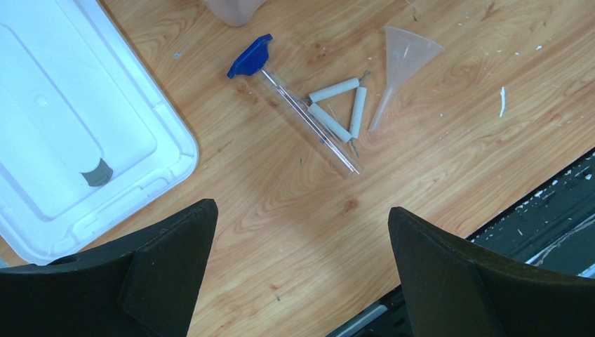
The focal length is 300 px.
In a left-to-right mirrored copy of this picture, which half holds the funnel near (407, 53): right or left?
Answer:
Left
If the picture were mirrored top-to-bottom, would the funnel near (407, 53) then sit nearer the bottom edge than the tube near (308, 116)?
Answer:
Yes
If the left and right halves of the photo were swapped, would the funnel near (407, 53) end up in the left half?
Answer:
Yes
